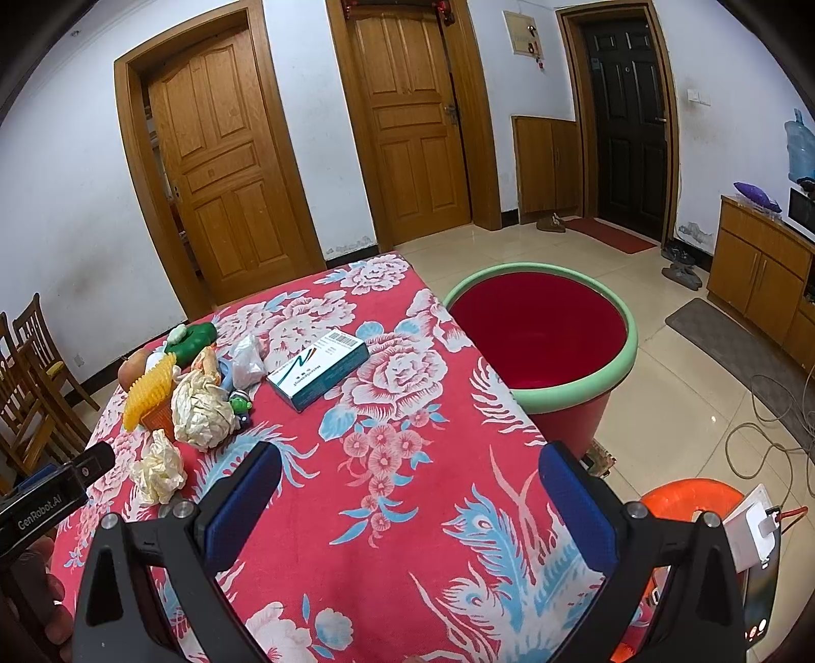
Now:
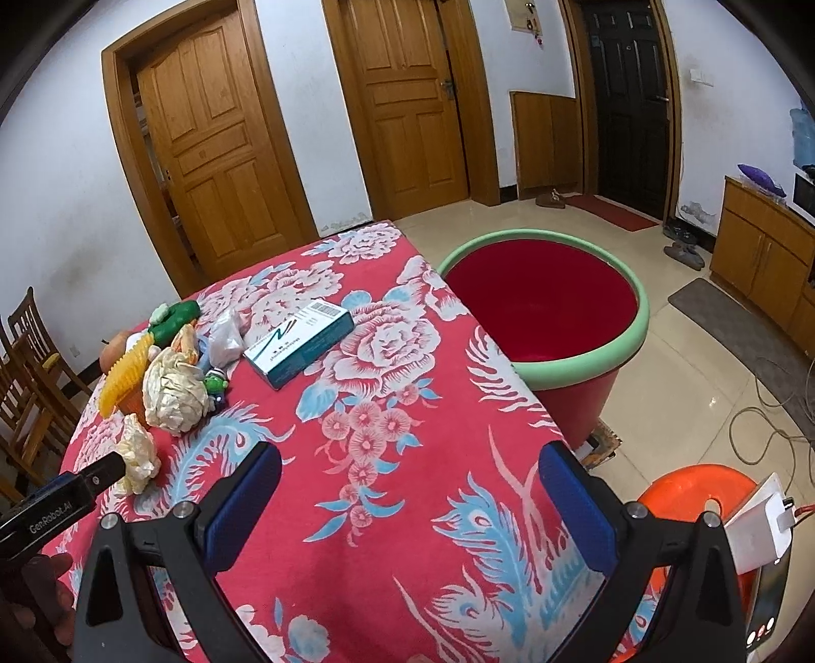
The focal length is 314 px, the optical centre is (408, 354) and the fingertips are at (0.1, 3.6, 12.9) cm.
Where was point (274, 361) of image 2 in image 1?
[298, 386]
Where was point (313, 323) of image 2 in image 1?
[331, 352]
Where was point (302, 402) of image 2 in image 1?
[324, 424]
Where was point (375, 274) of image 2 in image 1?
[386, 306]
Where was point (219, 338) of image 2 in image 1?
[242, 363]
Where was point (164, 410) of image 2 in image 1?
[194, 427]
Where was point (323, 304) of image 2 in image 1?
[340, 334]
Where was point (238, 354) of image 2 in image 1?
[259, 377]
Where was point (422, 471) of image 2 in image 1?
[433, 483]
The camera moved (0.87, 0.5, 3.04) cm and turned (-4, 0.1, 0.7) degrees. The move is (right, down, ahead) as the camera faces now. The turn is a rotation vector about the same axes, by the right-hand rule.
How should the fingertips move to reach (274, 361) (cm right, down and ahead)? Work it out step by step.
In image 1: (298, 386)
Lens distortion: too large to triangulate
Depth by eye ≈ 22.6 cm
Right of the camera ≈ -10.3 cm
Down from the camera ≈ 0.5 cm
From the fingertips = (right, down, depth) - fingertips = (-10.3, 0.5, 22.6) - (0.1, 3.6, 12.9) = (-10.4, -3.1, 9.7) cm
Between the fingers? no
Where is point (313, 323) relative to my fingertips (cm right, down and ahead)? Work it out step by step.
In image 1: (331, 352)
Lens distortion: too large to triangulate
Depth by eye ≈ 25.6 cm
Right of the camera ≈ -8.1 cm
Down from the camera ≈ -2.7 cm
From the fingertips = (right, down, depth) - fingertips = (-8.1, -2.7, 25.6) - (0.1, 3.6, 12.9) = (-8.2, -6.3, 12.7) cm
Between the fingers? no
